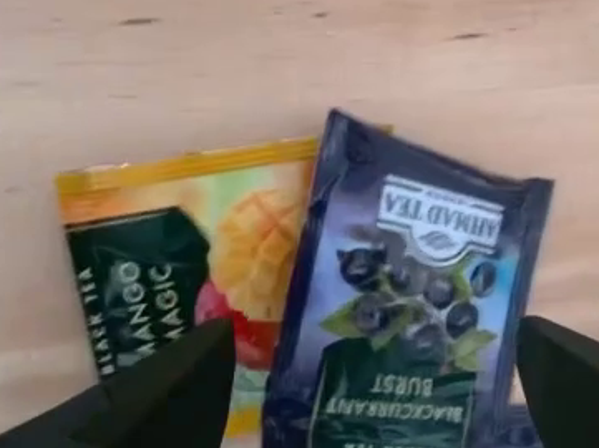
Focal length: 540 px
Operator: Is the target, the yellow-orange packet at pixel column 153, row 296, left or right of where the fingers are? Answer in JSON.
Robot: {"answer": "left"}
Operator: With 3 cm more along my pointing direction, would I still be short of the yellow-orange packet at pixel column 153, row 296? Answer in JSON.
Robot: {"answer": false}
Operator: How far is the dark blue packet at pixel column 400, row 306 from the end of the gripper fingers? (Unit: cm) Answer in JSON.
Robot: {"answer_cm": 1.9}
